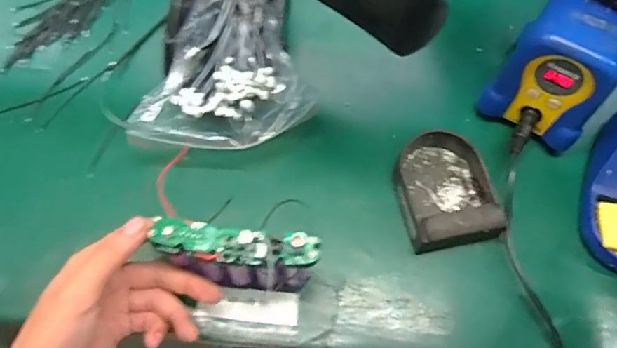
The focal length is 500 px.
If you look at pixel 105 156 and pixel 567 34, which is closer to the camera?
pixel 567 34

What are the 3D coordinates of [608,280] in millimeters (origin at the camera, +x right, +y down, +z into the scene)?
(268, 95, 445)

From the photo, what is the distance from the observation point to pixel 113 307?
0.366m

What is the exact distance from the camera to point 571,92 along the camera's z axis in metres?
0.414

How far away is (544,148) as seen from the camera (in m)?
0.485

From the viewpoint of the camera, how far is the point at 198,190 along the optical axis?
1.470 feet

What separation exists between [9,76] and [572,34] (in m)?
0.521

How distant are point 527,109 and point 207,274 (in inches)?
12.61

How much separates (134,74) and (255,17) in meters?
0.137

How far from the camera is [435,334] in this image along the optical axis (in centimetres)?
40.3

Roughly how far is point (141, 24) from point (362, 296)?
361 mm

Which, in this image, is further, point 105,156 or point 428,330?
point 105,156

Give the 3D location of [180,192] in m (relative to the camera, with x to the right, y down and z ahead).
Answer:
(-0.113, 0.016, 0.443)

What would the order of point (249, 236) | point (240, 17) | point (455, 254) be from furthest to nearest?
point (240, 17), point (455, 254), point (249, 236)

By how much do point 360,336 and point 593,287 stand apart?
8.73 inches

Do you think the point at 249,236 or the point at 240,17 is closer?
the point at 249,236

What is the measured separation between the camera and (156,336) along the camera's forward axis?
0.356m

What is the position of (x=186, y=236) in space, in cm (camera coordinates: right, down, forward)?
(-8.4, 4.2, 34.2)

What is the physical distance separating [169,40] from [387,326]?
0.307 m

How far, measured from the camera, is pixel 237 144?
436mm

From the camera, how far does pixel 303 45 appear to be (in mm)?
517

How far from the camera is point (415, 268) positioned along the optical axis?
431mm

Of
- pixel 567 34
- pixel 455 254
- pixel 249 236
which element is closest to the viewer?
pixel 249 236
